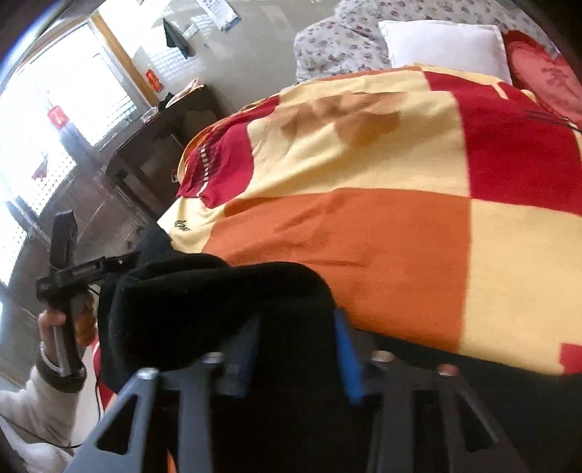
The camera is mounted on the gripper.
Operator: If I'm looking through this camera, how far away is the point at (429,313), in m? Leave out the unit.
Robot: 0.108
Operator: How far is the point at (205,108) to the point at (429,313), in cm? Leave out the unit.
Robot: 184.7
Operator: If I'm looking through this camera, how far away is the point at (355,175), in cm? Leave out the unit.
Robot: 18.7
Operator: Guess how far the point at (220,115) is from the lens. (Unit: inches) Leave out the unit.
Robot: 57.8
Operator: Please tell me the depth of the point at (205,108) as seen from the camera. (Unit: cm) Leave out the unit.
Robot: 133.5
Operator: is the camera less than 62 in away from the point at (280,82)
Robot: Yes
